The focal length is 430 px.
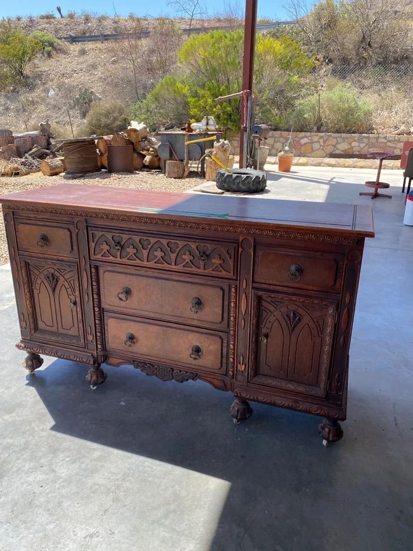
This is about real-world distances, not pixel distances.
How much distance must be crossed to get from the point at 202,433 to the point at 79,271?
0.98 m

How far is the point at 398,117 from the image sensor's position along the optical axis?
1304 cm

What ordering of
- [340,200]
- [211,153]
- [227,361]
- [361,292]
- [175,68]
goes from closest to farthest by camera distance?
[227,361] < [361,292] < [340,200] < [211,153] < [175,68]

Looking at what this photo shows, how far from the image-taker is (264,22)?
22.7 meters

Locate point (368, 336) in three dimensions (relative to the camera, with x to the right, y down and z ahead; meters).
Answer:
(1.08, 0.40, 2.86)

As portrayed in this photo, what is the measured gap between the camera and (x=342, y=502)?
163 centimetres

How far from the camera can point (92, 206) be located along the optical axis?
1.93 m

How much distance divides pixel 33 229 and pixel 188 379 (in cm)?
107

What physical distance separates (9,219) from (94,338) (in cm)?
74

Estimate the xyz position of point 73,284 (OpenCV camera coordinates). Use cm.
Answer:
(-67, 5, 217)

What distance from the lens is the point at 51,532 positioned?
1.48 metres

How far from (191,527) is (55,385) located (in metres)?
1.20

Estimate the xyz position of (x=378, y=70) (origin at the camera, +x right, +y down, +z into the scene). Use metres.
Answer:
(6.28, -7.48, 15.66)

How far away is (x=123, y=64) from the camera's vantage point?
22.9 m

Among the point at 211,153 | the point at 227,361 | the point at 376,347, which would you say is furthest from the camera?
the point at 211,153

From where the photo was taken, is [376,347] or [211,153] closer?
[376,347]

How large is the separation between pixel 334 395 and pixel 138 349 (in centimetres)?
96

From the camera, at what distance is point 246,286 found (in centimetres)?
185

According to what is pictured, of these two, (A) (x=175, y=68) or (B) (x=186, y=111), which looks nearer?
(B) (x=186, y=111)

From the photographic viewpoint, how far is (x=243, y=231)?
5.77 ft

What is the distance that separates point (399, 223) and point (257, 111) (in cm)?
938

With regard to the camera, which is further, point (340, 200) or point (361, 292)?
point (340, 200)

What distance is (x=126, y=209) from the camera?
1897 millimetres
